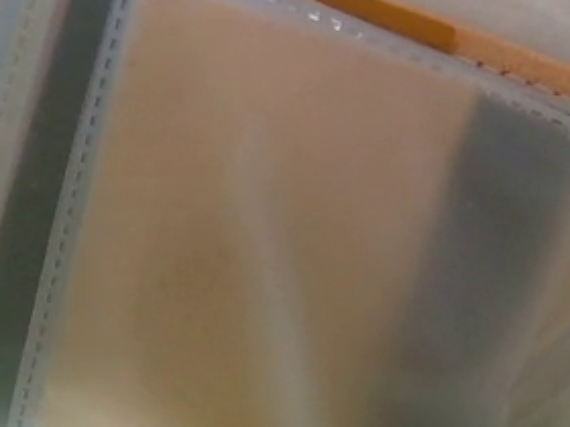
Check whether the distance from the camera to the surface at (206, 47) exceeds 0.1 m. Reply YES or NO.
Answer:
NO
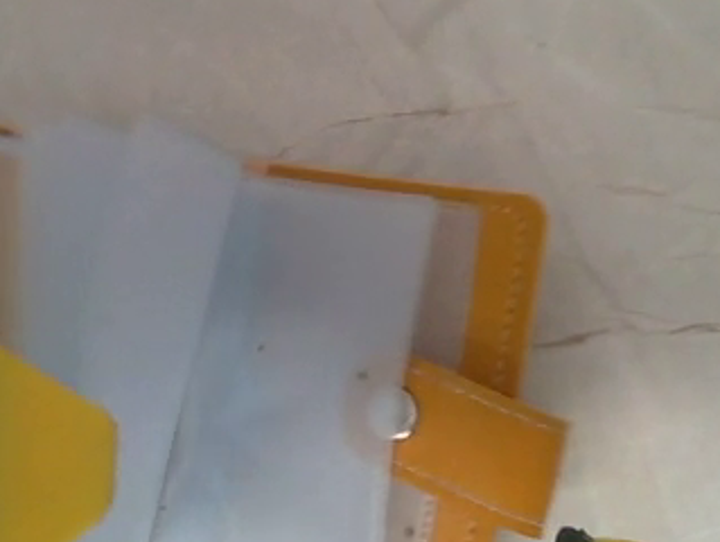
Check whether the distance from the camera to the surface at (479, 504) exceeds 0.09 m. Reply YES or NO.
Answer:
YES
